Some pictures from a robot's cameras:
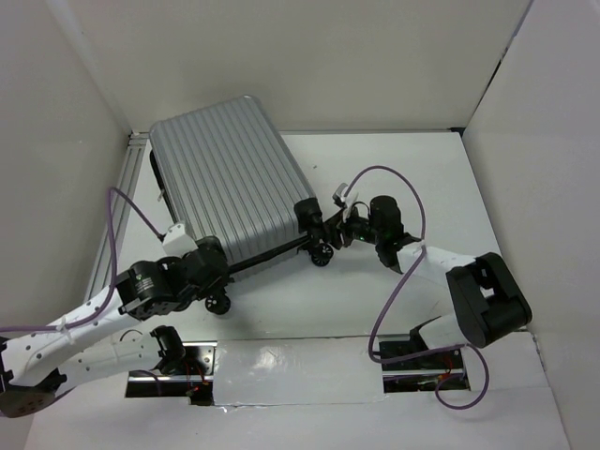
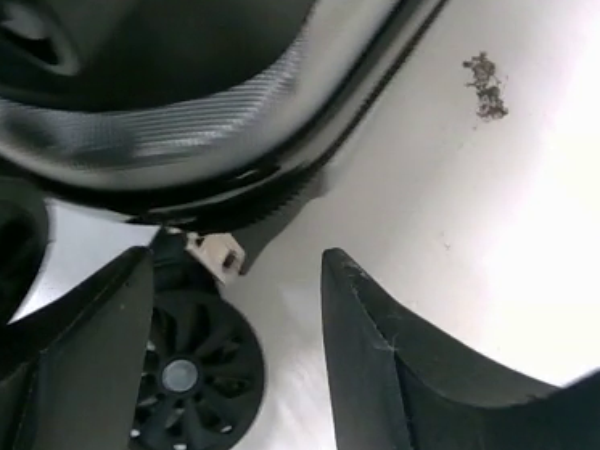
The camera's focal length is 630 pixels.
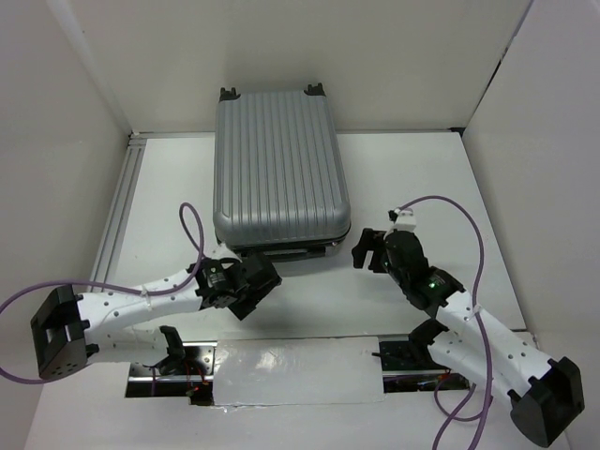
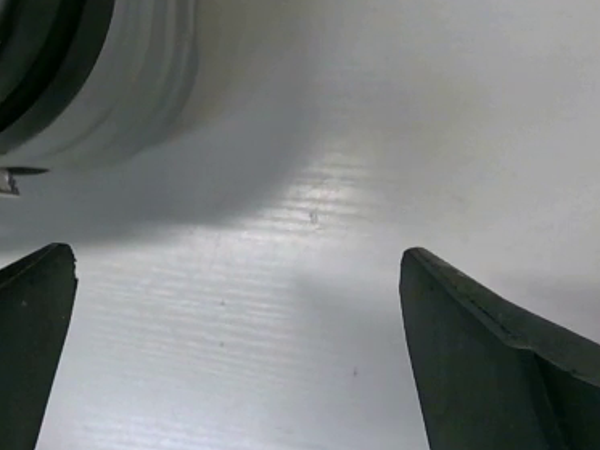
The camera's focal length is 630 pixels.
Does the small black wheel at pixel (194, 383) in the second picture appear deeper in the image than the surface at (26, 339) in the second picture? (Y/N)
Y.

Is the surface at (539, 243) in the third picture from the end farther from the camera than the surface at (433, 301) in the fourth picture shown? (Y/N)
Y.

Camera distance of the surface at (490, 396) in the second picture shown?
6.7 cm.

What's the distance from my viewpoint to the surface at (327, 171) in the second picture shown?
26.2 cm.

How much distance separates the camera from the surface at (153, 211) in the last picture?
27.1 cm.

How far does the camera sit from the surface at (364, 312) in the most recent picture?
25.0 cm.

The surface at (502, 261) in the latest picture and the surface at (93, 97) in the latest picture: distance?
15.6 cm.

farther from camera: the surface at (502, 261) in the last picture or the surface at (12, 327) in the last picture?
The surface at (502, 261) in the last picture.

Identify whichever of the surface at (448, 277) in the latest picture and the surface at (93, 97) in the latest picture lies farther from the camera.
The surface at (93, 97) in the latest picture.

